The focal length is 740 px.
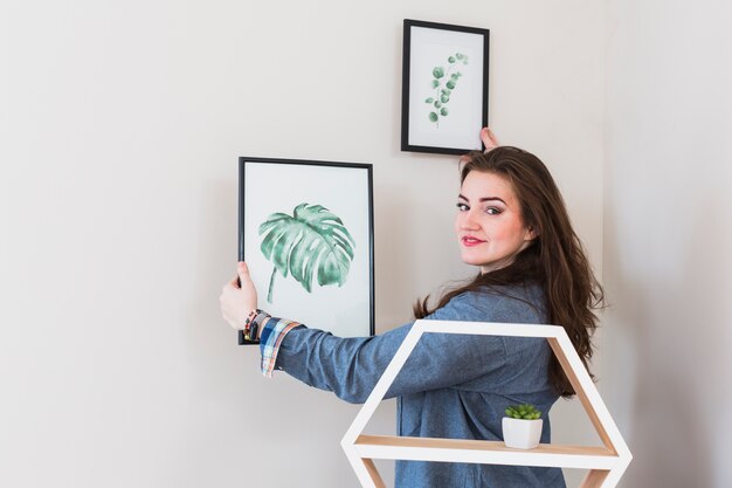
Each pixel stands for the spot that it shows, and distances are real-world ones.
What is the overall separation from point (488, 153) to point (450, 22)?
0.49 m

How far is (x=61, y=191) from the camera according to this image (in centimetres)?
150

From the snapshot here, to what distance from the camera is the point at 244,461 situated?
1.57m

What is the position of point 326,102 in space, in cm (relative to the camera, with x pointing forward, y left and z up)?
(167, 9, 32)

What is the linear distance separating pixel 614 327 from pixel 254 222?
906 millimetres

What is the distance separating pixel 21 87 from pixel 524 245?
3.42 ft

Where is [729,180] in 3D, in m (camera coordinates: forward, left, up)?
(1.32, -0.65, 0.11)

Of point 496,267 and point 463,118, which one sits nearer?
point 496,267

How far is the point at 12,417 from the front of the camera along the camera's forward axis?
4.73 ft

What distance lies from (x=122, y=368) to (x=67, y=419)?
14 centimetres

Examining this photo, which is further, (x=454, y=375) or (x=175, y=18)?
(x=175, y=18)

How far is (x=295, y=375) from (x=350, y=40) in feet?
2.67

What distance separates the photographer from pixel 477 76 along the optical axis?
1.77 m

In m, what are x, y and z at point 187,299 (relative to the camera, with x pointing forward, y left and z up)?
(1.55, 0.37, -0.12)

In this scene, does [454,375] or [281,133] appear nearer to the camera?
[454,375]

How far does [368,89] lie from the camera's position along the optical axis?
5.59ft

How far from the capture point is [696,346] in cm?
142

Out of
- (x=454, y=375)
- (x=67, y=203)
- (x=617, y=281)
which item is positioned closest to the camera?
(x=454, y=375)

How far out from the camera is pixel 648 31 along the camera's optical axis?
1662 mm

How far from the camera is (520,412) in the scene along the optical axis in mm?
1150

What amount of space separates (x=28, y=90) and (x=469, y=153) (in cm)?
92

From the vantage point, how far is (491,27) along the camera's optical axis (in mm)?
1805

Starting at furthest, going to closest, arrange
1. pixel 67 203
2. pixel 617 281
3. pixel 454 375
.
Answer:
pixel 617 281 > pixel 67 203 > pixel 454 375
